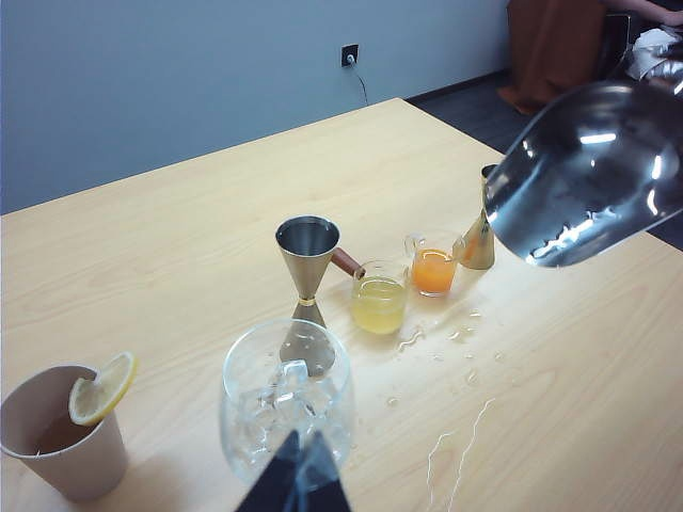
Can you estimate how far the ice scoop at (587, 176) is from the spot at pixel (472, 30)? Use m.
About 2.80 meters
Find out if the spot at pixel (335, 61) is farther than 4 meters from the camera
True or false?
False
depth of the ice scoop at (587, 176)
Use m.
About 0.30 meters
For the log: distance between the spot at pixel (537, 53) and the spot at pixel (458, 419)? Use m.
About 2.78 meters
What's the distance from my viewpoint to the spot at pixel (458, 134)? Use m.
About 0.88 meters
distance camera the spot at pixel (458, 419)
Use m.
About 0.45 meters
